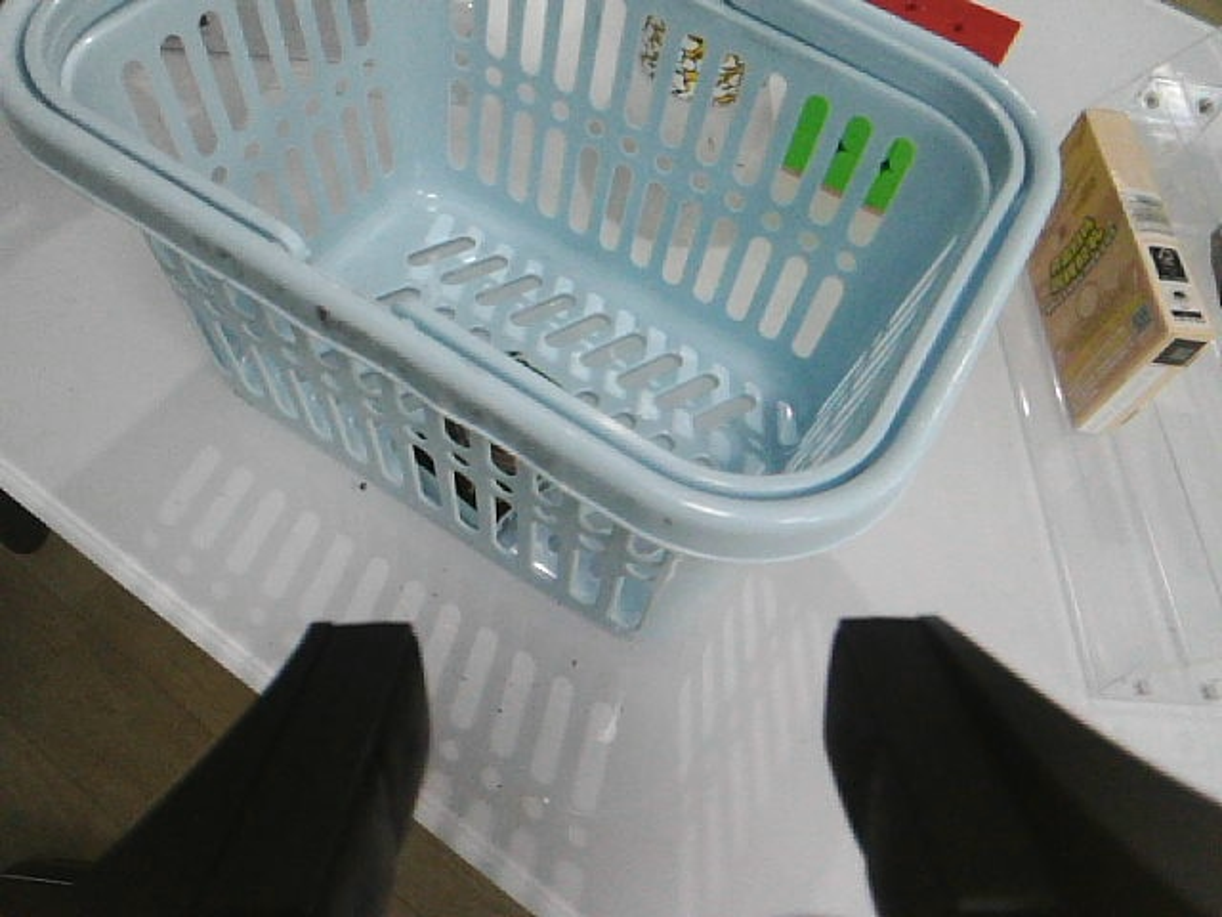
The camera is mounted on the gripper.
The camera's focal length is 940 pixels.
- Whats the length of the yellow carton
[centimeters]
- Somewhere around 16 cm.
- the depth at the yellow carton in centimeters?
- Estimated at 46 cm.
